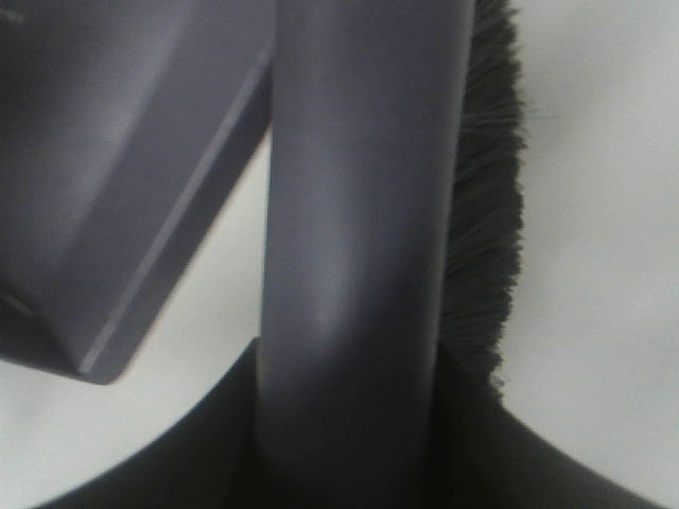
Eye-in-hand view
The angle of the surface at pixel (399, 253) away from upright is 63°.
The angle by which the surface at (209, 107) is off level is 4°.
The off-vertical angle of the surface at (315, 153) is 68°.
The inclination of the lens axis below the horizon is 75°.
